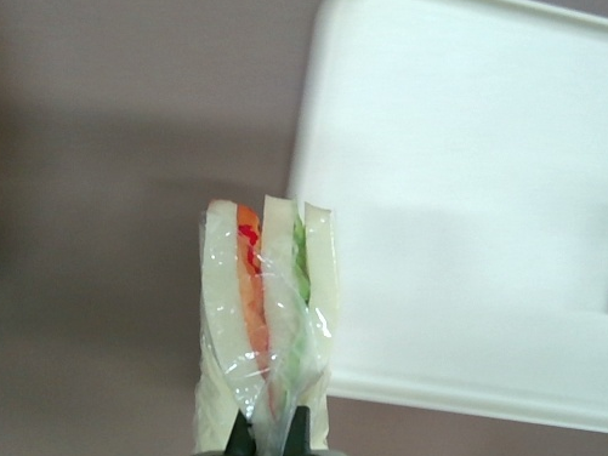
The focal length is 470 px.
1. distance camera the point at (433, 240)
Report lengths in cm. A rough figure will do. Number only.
30
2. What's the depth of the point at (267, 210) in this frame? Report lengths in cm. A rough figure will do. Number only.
18
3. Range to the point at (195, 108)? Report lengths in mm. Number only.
285
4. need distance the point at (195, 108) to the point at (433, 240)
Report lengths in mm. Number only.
168
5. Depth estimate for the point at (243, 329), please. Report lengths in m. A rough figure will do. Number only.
0.15
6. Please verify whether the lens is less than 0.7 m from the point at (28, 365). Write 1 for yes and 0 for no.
1
